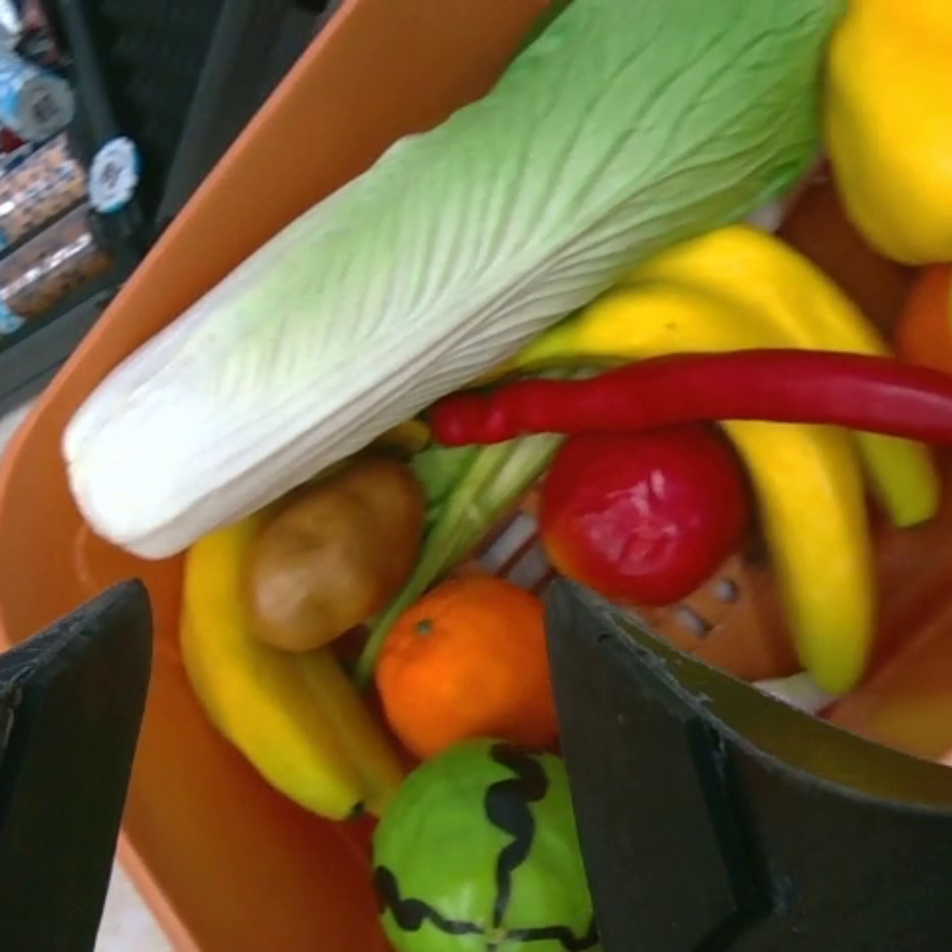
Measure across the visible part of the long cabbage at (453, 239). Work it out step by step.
Physical size ≈ 7.6 cm
Endpoints: (395, 142), (518, 348)
Size in the image = √((518 - 395)² + (348 - 142)²) = 240 px
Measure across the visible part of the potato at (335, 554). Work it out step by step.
Physical size ≈ 7.9 cm
Endpoints: (251, 602), (423, 504)
Size in the image = √((423 - 251)² + (602 - 504)²) = 198 px
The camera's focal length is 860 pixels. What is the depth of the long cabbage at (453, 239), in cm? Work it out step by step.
Depth = focal length × physical size / size in the image = 860 × 7.6 / 240 = 27.2 cm
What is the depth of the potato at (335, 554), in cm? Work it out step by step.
Depth = focal length × physical size / size in the image = 860 × 7.9 / 198 = 34.3 cm
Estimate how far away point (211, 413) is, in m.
0.275
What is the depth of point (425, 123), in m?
0.331
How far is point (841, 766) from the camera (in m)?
0.075
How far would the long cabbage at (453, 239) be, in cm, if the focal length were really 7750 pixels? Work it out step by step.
Depth = focal length × physical size / size in the image = 7750 × 7.6 / 240 = 245.4 cm
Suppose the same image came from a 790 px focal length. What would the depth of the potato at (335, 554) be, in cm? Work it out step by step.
Depth = focal length × physical size / size in the image = 790 × 7.9 / 198 = 31.5 cm
